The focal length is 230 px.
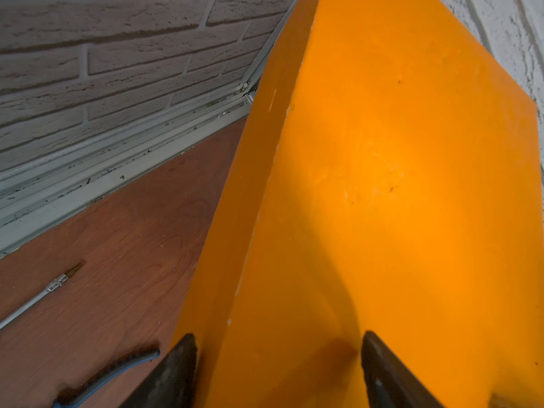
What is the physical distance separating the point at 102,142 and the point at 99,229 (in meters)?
0.126

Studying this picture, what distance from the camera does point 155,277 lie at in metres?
0.345

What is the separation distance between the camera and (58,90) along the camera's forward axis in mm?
232

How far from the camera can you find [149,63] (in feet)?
0.952

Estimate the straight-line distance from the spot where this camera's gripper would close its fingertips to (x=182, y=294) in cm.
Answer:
31.0

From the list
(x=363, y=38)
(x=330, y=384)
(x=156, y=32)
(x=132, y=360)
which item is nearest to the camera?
(x=330, y=384)

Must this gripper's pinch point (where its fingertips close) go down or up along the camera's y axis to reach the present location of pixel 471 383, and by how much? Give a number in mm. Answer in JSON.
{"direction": "down", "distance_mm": 39}

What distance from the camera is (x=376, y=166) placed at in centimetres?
10.6

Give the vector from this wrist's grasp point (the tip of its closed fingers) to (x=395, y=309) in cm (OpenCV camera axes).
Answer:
(5.1, -0.9, 0.4)

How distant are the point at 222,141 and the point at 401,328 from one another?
448 mm

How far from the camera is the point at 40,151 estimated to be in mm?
293

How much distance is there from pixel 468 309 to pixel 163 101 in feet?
1.485

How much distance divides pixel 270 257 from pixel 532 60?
0.541 metres

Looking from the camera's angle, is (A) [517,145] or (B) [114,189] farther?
(B) [114,189]

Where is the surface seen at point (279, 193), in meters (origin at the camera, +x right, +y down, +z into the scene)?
(0.003, -0.003, 0.087)

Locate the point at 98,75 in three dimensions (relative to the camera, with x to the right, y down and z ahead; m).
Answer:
(-0.180, -0.125, 0.251)

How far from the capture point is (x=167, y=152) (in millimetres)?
420

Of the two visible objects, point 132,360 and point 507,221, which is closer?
point 507,221

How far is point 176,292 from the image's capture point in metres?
0.354

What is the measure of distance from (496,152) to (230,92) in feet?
1.705

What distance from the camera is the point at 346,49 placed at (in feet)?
0.355

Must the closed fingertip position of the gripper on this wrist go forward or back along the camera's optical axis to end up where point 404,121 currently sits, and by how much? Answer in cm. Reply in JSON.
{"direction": "forward", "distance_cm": 2.3}

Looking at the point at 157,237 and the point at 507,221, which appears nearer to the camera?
the point at 507,221

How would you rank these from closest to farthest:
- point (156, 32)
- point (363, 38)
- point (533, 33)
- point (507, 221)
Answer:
point (363, 38)
point (507, 221)
point (156, 32)
point (533, 33)

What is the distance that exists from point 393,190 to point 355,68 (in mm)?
57

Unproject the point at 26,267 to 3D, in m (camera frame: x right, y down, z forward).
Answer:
(-0.285, 0.069, 0.277)

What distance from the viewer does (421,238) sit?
111mm
